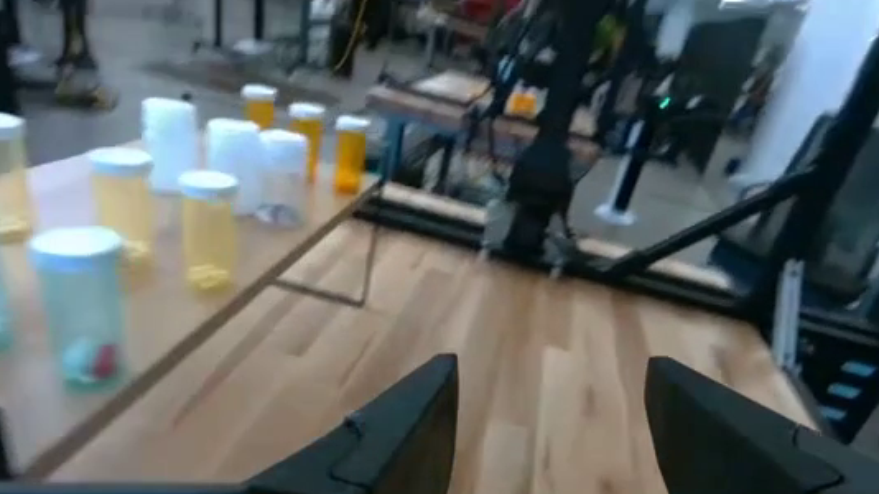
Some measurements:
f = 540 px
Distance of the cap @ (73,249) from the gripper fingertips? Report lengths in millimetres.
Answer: 208
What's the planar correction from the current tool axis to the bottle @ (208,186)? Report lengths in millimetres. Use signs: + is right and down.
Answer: [-163, -13]
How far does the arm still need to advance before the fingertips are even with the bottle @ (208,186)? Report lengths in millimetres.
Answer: 168
